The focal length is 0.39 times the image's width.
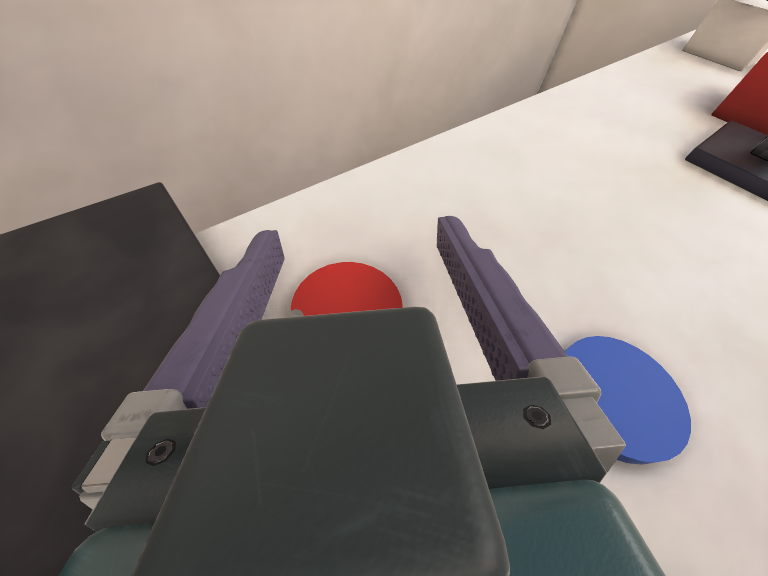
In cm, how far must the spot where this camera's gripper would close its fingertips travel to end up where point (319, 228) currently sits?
5.9

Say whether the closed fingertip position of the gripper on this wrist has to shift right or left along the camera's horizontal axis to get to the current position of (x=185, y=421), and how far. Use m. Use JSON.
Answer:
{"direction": "left", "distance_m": 0.025}

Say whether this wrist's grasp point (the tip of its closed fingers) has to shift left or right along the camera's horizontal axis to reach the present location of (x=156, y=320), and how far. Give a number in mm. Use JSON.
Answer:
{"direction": "left", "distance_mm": 96}

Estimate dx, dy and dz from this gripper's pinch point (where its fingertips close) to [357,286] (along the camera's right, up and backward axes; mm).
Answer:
(-2, -25, -14)

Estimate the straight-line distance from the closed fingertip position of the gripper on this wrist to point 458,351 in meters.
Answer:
0.079

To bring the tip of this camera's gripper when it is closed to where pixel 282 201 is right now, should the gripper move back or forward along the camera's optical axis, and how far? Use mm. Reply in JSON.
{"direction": "forward", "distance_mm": 61}

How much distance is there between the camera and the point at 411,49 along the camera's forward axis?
103.1 cm

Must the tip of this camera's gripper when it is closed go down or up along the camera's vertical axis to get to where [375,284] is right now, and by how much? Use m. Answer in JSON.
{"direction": "down", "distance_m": 0.024}

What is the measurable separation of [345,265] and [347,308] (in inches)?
1.16

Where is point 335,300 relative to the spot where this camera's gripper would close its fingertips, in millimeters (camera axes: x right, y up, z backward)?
(-14, -33, -7)

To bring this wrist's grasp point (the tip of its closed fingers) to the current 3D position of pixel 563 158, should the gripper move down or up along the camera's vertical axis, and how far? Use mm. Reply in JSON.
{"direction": "up", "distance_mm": 88}

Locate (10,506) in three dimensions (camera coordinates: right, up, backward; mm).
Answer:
(-128, -75, -110)

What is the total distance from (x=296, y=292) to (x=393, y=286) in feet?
0.176

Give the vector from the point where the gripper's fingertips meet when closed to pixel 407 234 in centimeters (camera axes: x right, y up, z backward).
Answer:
(2.9, 1.0, -5.0)

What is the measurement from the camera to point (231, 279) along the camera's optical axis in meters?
0.122

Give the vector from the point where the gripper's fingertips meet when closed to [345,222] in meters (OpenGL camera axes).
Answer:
(-0.014, 0.019, -0.053)

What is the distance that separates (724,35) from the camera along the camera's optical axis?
1.396ft

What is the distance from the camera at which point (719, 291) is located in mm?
206

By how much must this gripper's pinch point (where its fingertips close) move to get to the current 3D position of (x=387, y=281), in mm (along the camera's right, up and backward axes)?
(15, -22, -17)

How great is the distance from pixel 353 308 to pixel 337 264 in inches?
1.25
